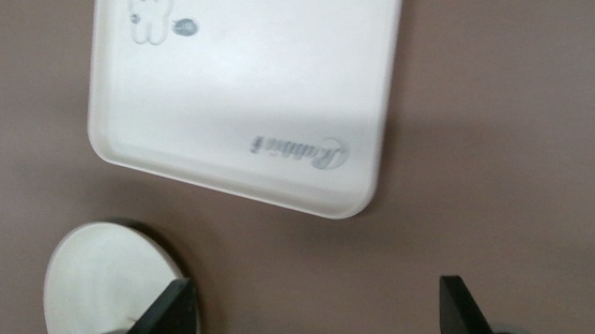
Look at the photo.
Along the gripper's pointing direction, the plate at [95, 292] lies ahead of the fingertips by 263 mm.
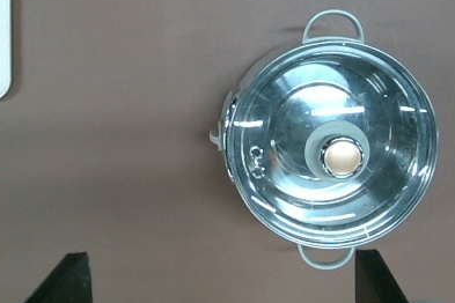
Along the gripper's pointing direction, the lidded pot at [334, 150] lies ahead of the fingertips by 292 mm.
